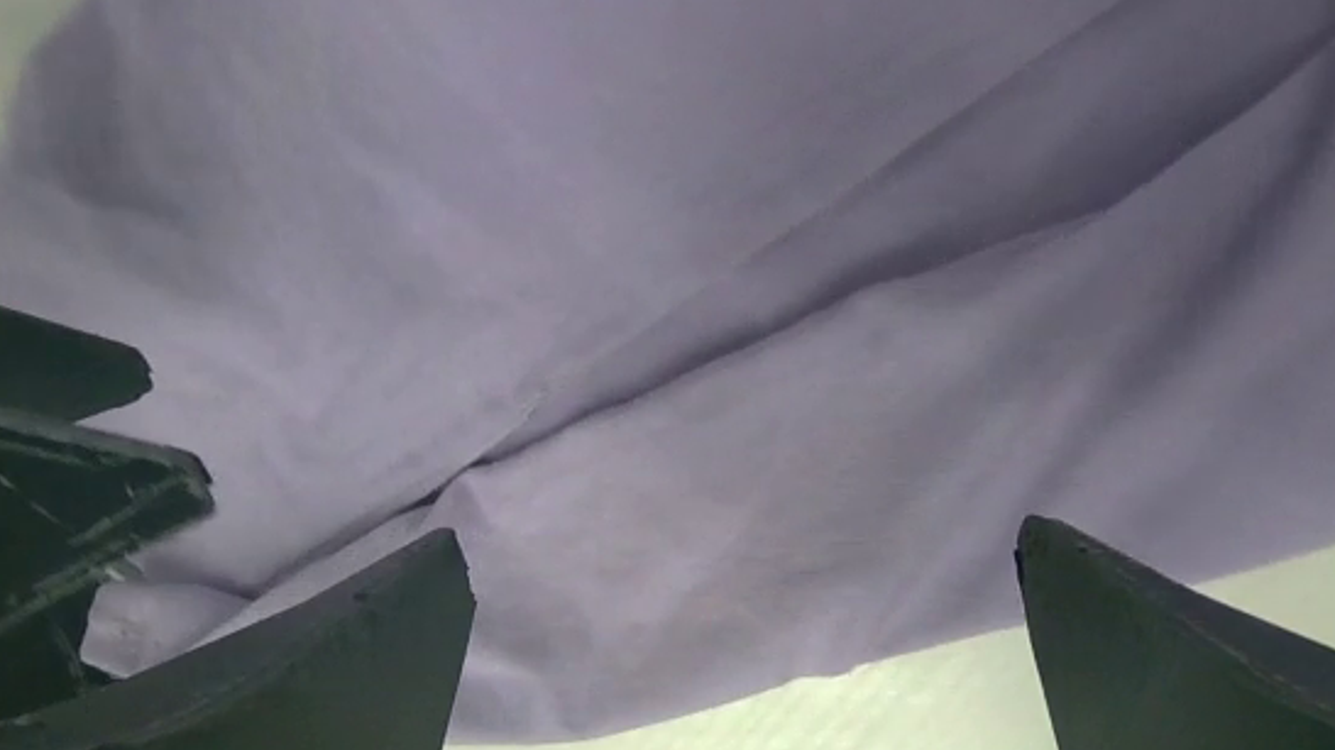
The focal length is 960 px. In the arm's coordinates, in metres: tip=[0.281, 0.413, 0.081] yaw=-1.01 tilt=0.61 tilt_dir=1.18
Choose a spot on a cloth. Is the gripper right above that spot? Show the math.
Cloth: at (715, 223)
Where the gripper would land: (858, 407)
Offset right in the image ≈ -0.032 m
Offset up in the image ≈ 0.037 m
Image right, in the arm's axes = (cos(yaw), sin(yaw)) = (cos(-1.01), sin(-1.01)) = (0.532, -0.847)
Image up, in the arm's axes = (-sin(yaw), cos(yaw)) = (0.847, 0.532)
Move = offset right × image right + offset up × image up = -0.032 × (0.532, -0.847) + 0.037 × (0.847, 0.532) = (0.014, 0.047) m
Target = tip + move = (0.281, 0.413) + (0.014, 0.047) = (0.295, 0.460) m
Distance to move = √(0.014² + 0.047²) = 0.049 m
Lined up (within 0.02 m)? 0.049 ≥ 0.02, so no
